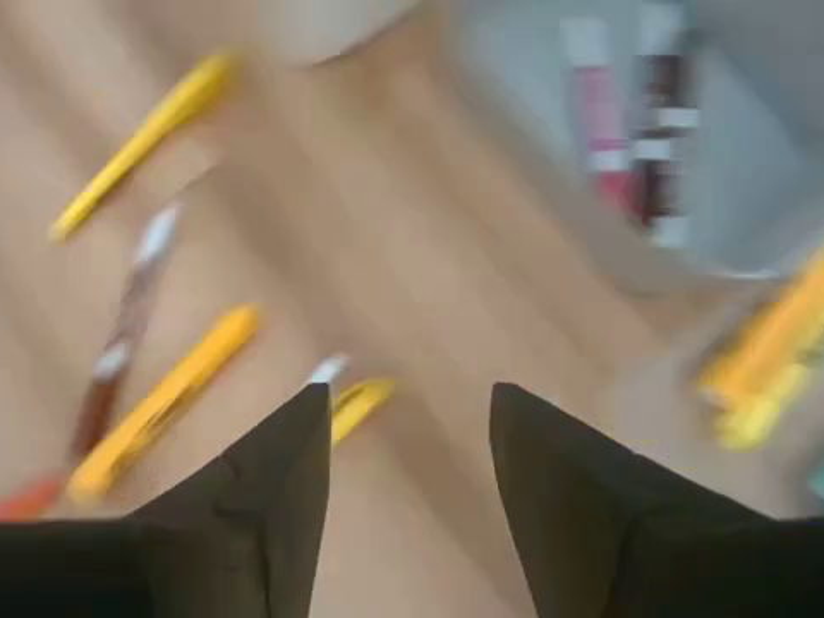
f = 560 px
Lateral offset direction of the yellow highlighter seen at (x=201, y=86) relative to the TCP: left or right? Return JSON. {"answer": "left"}
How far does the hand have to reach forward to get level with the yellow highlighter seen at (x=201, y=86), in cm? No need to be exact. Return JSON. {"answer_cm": 23}
